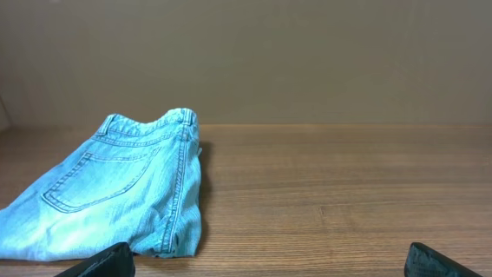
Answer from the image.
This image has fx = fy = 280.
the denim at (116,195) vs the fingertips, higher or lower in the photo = higher
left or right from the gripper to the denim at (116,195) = left
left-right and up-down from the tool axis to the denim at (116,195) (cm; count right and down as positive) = -18.8, 11.9
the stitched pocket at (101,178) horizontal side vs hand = left
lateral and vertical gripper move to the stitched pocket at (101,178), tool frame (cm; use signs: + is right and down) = -24.2, 12.9
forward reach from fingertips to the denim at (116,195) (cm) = 21.2
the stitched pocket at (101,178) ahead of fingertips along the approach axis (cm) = 27.1
